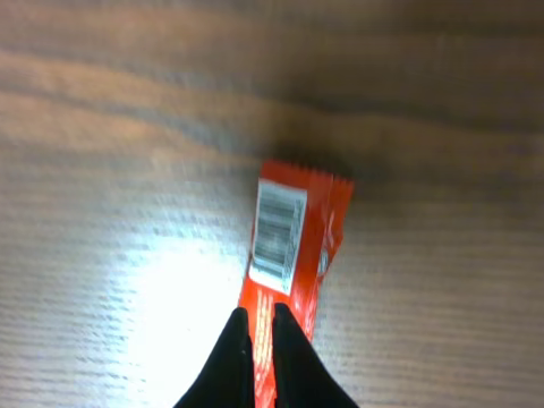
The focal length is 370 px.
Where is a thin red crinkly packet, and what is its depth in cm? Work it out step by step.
Location: (304, 196)
Endpoints: (245, 279), (317, 295)
Apparent size = √((317 − 245)² + (295 − 279)²) = 74 px
Actual size ≈ 2.5 cm
Depth = focal length × actual size / apparent size = 370 × 2.5 / 74 = 12.5 cm
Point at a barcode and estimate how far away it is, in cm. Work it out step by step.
Location: (281, 200)
Endpoints: (268, 285), (283, 185)
Apparent size = √((283 − 268)² + (285 − 185)²) = 101 px
Actual size ≈ 3.4 cm
Depth = focal length × actual size / apparent size = 370 × 3.4 / 101 = 12.5 cm
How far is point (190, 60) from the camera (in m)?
0.124
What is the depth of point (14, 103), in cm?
13.0
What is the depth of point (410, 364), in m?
0.137
